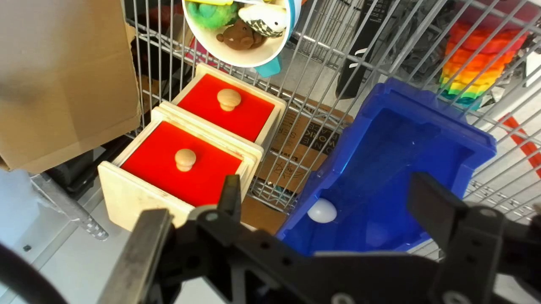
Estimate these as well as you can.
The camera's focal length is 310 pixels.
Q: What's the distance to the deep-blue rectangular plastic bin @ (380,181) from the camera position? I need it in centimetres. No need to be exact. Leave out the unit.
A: 48
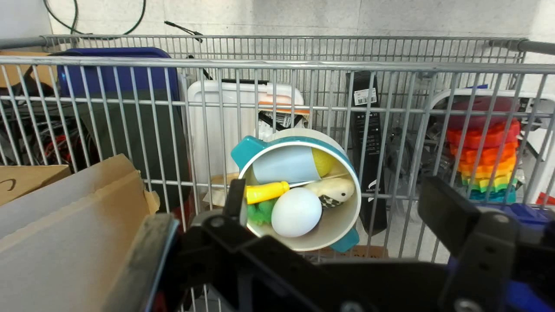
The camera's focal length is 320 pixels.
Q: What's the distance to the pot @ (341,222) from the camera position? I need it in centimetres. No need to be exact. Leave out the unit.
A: 33
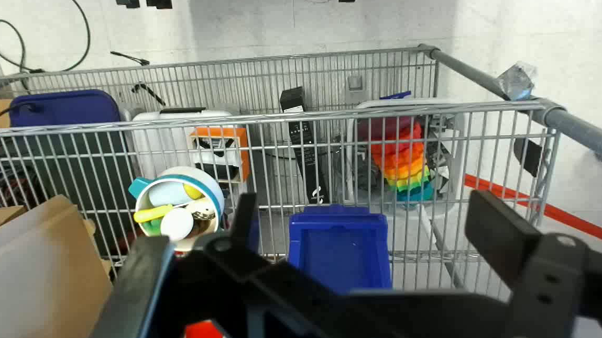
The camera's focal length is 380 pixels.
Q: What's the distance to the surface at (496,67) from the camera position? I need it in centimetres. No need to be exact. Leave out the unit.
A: 118
